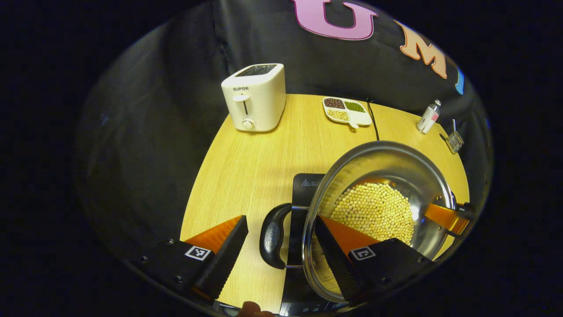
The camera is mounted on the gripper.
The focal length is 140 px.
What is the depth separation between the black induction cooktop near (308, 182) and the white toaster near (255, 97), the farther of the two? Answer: 3.5 centimeters.
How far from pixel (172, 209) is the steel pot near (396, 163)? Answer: 49.5 centimeters.
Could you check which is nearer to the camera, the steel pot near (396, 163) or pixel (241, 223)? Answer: Pixel (241, 223).
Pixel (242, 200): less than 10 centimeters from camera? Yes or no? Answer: No.
